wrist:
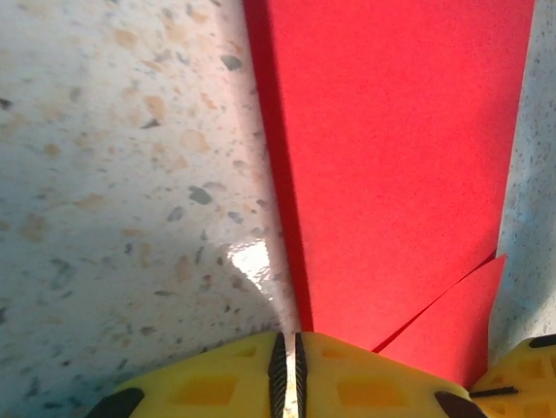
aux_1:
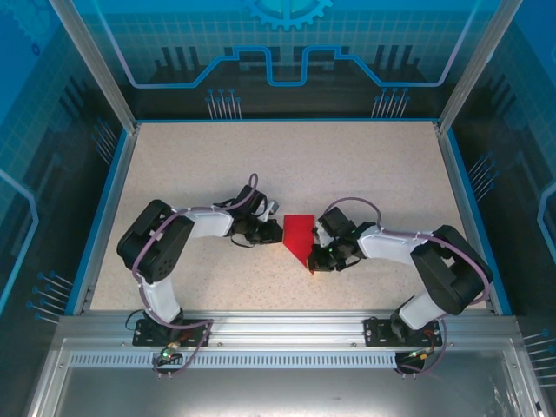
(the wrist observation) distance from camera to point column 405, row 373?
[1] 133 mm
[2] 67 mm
[2] 67 mm
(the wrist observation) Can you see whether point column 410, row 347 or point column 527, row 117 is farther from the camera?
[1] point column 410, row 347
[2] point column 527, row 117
[2] point column 527, row 117
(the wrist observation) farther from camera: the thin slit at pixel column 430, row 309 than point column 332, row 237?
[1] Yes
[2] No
[1] Yes
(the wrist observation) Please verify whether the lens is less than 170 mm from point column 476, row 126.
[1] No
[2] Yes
[2] Yes
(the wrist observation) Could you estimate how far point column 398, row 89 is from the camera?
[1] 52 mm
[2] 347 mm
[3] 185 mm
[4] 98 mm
[4] 98 mm
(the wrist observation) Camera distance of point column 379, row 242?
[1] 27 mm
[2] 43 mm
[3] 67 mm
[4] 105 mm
[4] 105 mm
